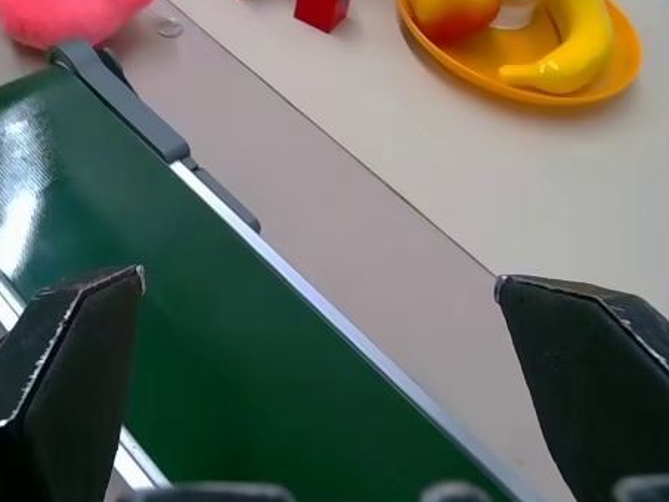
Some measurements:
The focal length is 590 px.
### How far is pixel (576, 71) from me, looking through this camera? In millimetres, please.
Estimated at 412 mm.

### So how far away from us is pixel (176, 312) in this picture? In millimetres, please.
Depth: 199 mm.

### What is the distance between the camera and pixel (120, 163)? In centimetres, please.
It's roughly 23.2 cm from the lens.

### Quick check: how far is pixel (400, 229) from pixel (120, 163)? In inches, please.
Around 6.5 in.

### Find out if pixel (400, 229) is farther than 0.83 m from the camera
no

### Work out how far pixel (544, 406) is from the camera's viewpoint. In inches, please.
Somewhere near 3.7 in.

